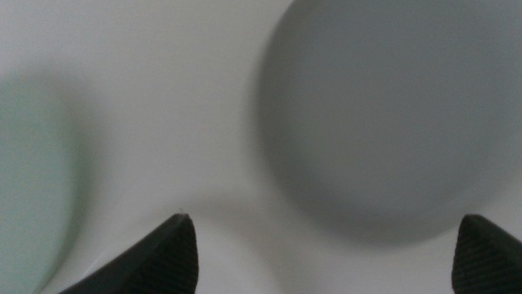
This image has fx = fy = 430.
How far apart are the jaw tips and the mint green bowl at pixel (27,173)? Use cm. Roughly is fine.
Answer:
33
How far apart are the jaw tips and the grey bowl at pixel (405,107)? Use cm. Roughly is fine.
Answer:
17
